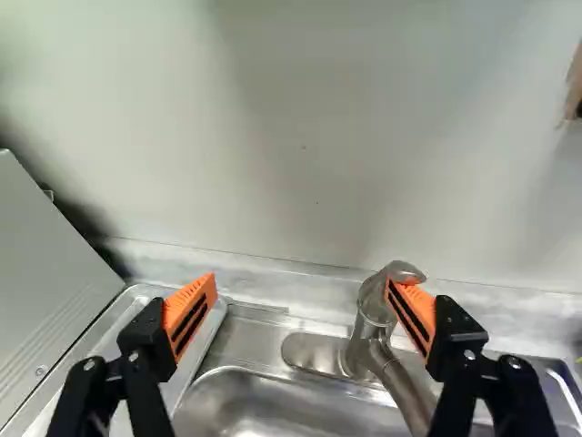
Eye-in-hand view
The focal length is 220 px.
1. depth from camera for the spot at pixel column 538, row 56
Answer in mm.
165 millimetres
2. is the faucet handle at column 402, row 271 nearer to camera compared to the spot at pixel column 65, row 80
yes
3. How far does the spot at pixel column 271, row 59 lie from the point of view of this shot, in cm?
20.7 centimetres
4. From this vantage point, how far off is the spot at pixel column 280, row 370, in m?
0.346 metres
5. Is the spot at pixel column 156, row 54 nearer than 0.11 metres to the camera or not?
no
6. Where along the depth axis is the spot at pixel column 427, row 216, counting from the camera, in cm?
28.2 centimetres
